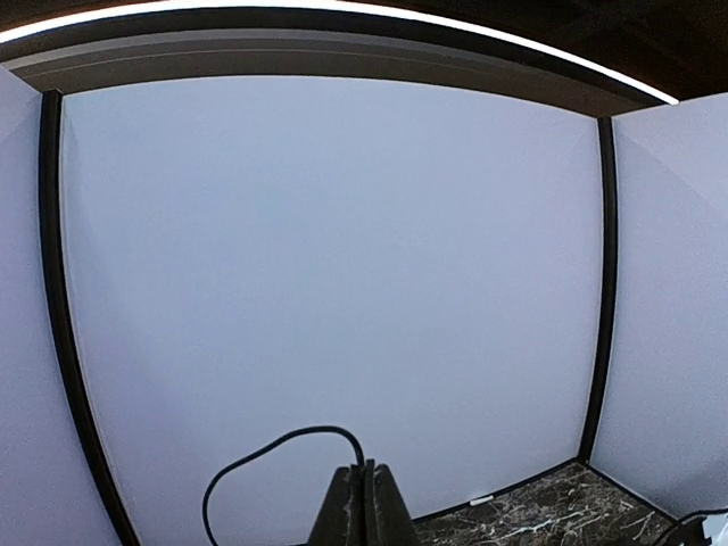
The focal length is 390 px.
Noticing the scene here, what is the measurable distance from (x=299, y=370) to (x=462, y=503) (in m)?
0.555

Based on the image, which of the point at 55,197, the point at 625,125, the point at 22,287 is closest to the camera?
the point at 22,287

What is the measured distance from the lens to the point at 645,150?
0.725 metres

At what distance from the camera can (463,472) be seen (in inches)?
32.15

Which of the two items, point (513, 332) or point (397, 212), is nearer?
point (397, 212)

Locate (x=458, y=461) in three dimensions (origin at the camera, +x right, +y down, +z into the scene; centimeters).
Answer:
(24.0, 42.9, 80.8)

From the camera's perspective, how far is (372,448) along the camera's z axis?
29.14 inches

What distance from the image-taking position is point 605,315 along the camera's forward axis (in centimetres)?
88.1

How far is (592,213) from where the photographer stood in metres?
0.849

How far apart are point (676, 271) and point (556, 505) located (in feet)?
2.023

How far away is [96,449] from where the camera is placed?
0.564 meters

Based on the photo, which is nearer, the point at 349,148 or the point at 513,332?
the point at 349,148

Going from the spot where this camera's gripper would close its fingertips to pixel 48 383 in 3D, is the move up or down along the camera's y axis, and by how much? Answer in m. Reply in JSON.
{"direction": "down", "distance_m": 0.123}

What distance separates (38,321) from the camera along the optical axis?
47.5 cm

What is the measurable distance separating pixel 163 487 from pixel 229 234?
1.679 feet

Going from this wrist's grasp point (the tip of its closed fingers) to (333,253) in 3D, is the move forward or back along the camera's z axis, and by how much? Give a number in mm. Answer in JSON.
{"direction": "forward", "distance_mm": 583}

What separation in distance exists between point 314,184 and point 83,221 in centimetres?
40.8

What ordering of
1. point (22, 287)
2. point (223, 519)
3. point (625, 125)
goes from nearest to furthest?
point (22, 287) < point (223, 519) < point (625, 125)

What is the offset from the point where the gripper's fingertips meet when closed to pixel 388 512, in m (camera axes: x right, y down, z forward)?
(0.004, -0.006, -0.023)

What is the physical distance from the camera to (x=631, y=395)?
80.9 cm

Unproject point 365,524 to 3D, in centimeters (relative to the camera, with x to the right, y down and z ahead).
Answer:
(0.2, 5.3, 7.2)

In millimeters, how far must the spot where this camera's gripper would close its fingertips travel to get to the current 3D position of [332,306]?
594

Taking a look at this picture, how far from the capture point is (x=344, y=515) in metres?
0.070

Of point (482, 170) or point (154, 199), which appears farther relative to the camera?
point (482, 170)

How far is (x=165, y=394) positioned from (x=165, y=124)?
0.465 metres

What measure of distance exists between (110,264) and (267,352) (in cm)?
31.3

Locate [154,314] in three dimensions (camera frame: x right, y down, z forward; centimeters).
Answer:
(-33.8, 6.7, 59.8)
